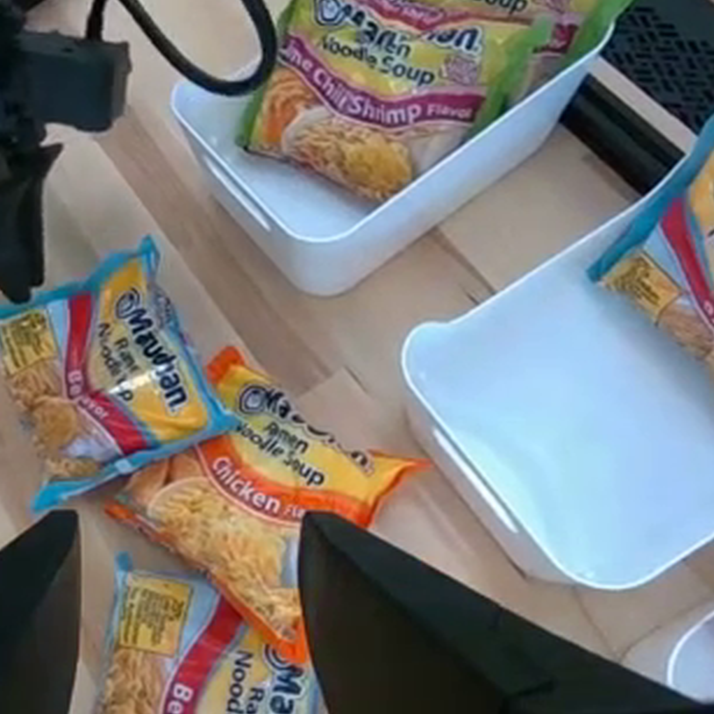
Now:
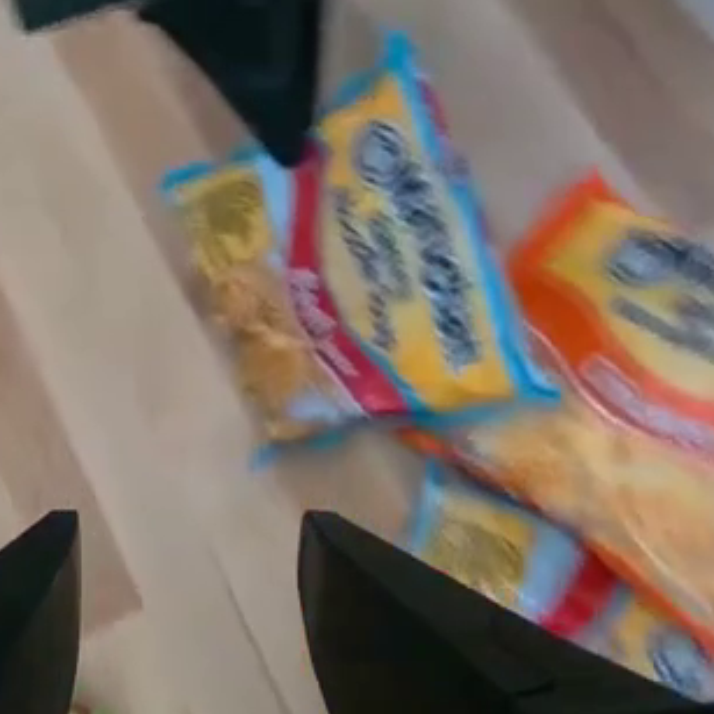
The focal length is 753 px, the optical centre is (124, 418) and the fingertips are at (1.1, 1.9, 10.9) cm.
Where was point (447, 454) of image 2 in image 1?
[134, 520]
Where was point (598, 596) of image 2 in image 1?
[234, 624]
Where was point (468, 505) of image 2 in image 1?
[145, 579]
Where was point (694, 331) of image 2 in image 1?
[273, 443]
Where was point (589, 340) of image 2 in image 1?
[220, 445]
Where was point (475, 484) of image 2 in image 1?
[149, 544]
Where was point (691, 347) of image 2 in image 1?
[270, 452]
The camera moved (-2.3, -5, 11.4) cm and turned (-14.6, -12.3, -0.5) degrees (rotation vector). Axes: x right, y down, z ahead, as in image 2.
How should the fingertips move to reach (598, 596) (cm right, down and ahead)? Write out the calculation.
In image 1: (234, 624)
Lens distortion: small
Without the rotation = (234, 624) rotated by (14.6, 12.3, 0.5) degrees = (399, 434)
Shift in x = 399 - 598 = -199 px
Pixels from centre = 399 - 124 = 275 px
Depth = (focal length * move right - pixels from centre * move ahead) / shift = (753 * (-2.3) - 275 * 11.4) / (-199) = (-1731.9 - 3135) / (-199) = -4866.9 / (-199) = 24.5 cm
Right of the camera ~ 15.6 cm
Down from the camera ~ 5.9 cm
From the fingertips = (right, down, depth) - fingertips = (15.6, 5.9, 24.5) - (1.1, 1.9, 10.9) = (14.5, 4.0, 13.6) cm
If I closed now, would that point be between the fingertips? no
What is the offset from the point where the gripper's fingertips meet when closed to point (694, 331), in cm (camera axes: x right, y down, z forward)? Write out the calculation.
In image 1: (273, 443)
Lens distortion: small
Without the rotation = (273, 443) rotated by (14.6, 12.3, 0.5) degrees = (459, 245)
Shift in x = 459 - 694 = -235 px
Pixels from centre = 459 - 124 = 335 px
Depth = (focal length * move right - pixels from centre * move ahead) / shift = (753 * (-2.3) - 335 * 11.4) / (-235) = (-1731.9 - 3819) / (-235) = -5550.9 / (-235) = 23.6 cm
Right of the camera ~ 18.1 cm
Down from the camera ~ -2.8 cm
From the fingertips = (right, down, depth) - fingertips = (18.1, -2.8, 23.6) - (1.1, 1.9, 10.9) = (17.0, -4.7, 12.7) cm
If I closed now, would that point be between the fingertips? no
